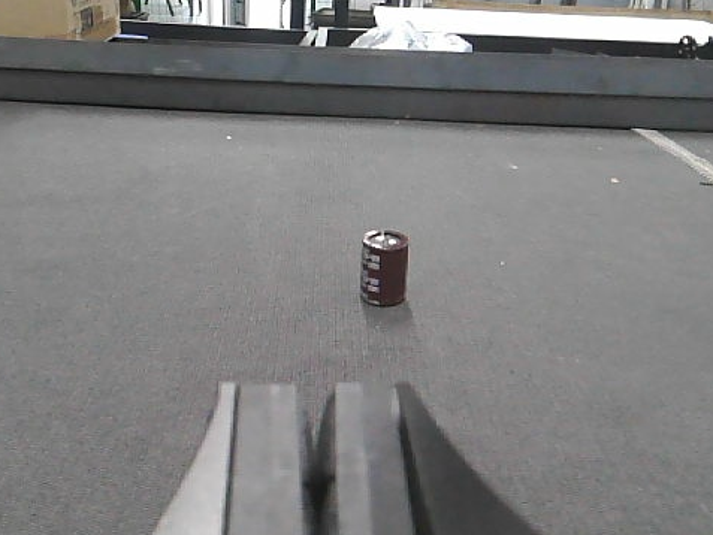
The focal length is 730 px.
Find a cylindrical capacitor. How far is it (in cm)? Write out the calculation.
Pixel: (383, 268)
Edge pixels: (383, 307), (386, 231)
Apparent size = sqrt((386 - 383)^2 + (307 - 231)^2) = 76 px
Physical size: about 4.9 cm
Distance = focal length * physical size / apparent size = 730 * 4.9 / 76 = 47.1 cm
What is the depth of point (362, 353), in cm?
41.8
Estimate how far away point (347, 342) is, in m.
0.429
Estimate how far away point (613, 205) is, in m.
0.649
